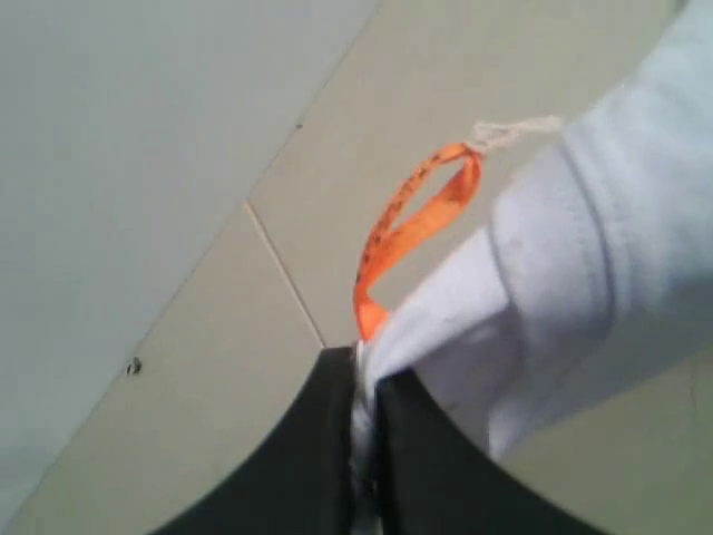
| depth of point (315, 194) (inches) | 24.4 |
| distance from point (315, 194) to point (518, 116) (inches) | 9.8 |
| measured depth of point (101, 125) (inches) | 21.3 |
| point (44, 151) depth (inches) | 21.2 |
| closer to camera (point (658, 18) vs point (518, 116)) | point (658, 18) |
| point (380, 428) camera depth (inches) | 3.4 |
